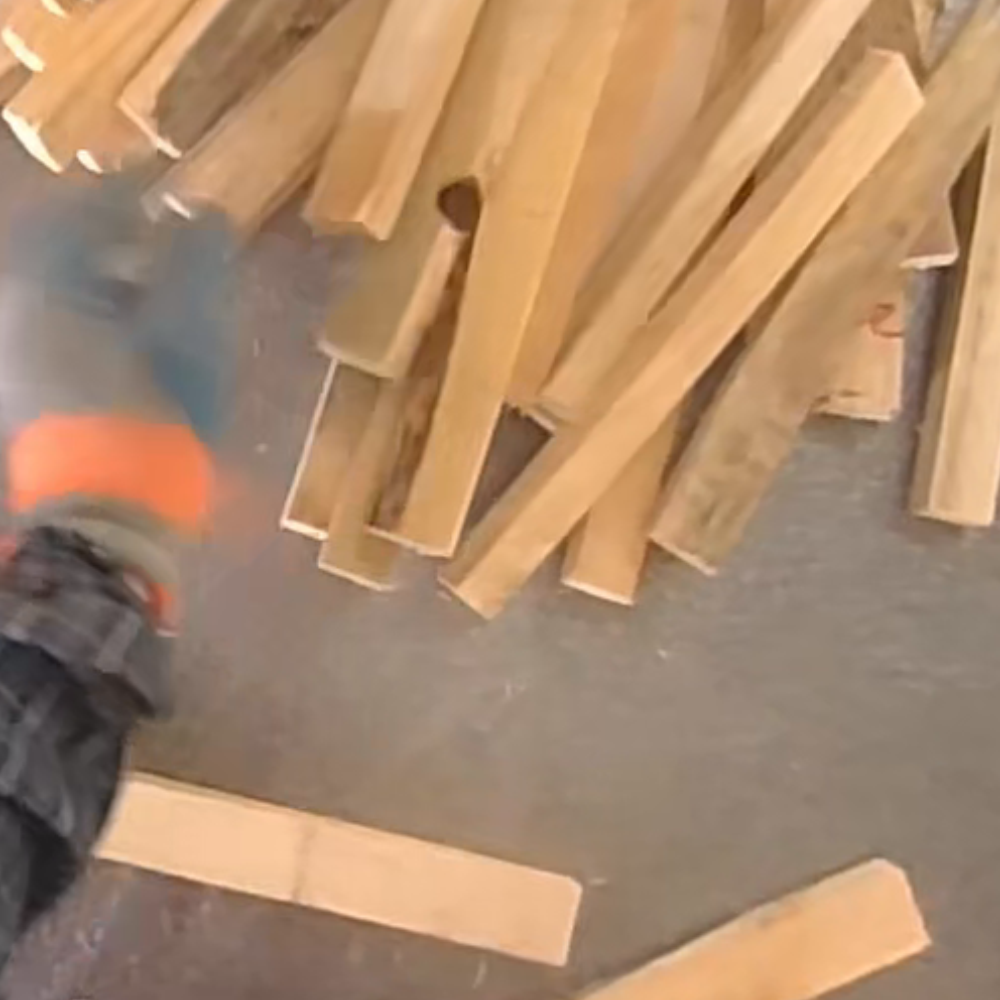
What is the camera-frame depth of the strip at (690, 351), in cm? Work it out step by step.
Edges: (908, 65), (464, 606)
True span across the view: about 29.5 cm
Span in the image = sqrt((908 - 464)^2 + (606 - 65)^2) = 700 px
Focal length: about 1350 px
Depth = focal length * true span / span in the image = 1350 * 29.5 / 700 = 56.9 cm
